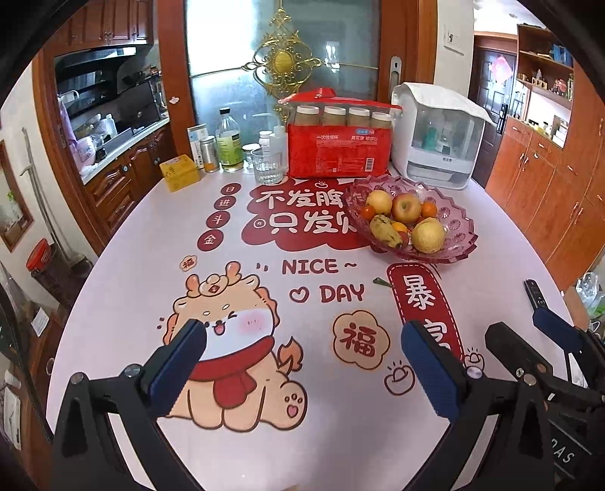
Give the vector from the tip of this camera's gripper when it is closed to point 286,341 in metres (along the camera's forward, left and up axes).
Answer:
(0.167, 0.019, -0.080)

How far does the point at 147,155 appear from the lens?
4.700ft

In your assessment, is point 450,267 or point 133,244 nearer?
point 450,267

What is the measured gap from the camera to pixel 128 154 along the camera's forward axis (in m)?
1.20

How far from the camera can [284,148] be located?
22.74 inches

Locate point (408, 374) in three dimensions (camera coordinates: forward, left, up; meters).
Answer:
(0.256, -0.142, -0.156)

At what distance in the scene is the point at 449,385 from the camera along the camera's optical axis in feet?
0.20

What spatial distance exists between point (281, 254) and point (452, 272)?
0.33 metres

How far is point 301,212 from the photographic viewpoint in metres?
0.50

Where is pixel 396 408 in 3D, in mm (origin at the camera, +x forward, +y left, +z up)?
(225, -117, -188)

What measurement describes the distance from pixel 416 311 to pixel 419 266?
0.10 m

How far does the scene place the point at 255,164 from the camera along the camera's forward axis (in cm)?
58.0

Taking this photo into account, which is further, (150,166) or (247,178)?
(150,166)

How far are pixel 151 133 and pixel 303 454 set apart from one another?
2.13 m

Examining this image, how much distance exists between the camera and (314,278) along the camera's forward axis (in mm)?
372

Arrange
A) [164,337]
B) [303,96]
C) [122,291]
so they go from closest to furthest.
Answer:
1. [164,337]
2. [122,291]
3. [303,96]

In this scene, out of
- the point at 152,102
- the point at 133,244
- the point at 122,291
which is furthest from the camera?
the point at 152,102

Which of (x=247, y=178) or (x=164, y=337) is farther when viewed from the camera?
(x=247, y=178)

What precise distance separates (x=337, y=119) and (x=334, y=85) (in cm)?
21.3

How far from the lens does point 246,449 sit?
0.634 feet

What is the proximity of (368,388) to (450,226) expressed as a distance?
362mm

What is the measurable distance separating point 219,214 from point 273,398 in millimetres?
403

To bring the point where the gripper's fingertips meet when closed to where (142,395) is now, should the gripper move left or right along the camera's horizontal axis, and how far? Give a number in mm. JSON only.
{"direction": "left", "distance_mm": 54}

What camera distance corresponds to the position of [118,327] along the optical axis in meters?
0.29

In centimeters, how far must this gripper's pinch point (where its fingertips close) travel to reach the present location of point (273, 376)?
17.9

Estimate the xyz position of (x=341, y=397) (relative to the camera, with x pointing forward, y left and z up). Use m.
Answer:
(0.242, -0.049, -0.171)

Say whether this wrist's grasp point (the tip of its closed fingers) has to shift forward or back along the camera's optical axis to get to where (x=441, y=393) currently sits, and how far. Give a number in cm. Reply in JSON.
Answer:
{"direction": "back", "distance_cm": 6.6}
